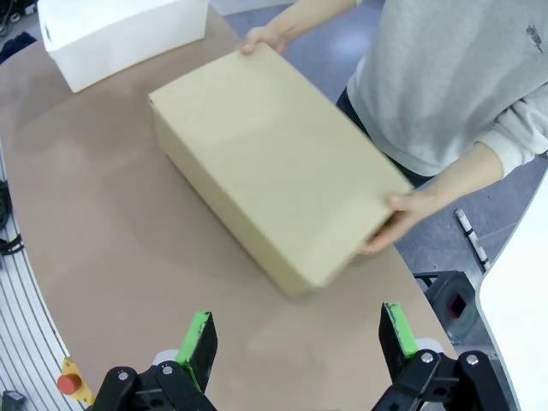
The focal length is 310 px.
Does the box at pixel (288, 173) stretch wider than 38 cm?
Nope
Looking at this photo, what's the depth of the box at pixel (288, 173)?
40.1 cm from the camera.
